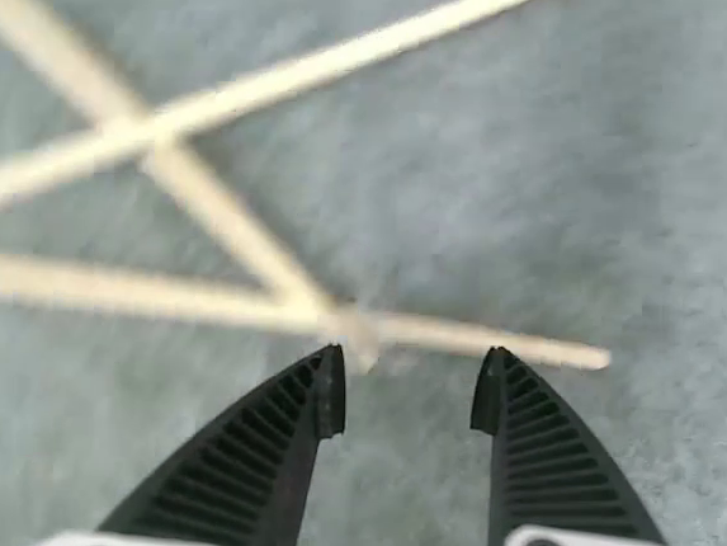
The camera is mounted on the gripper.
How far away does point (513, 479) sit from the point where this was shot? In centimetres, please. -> roughly 9.3 centimetres
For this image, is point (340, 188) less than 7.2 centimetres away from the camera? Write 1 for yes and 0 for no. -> 0
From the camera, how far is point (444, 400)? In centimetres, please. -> roughly 17.1 centimetres
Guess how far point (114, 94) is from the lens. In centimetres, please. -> roughly 13.4 centimetres
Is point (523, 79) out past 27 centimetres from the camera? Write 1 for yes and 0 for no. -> 0
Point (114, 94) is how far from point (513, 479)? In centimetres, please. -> roughly 11.8 centimetres
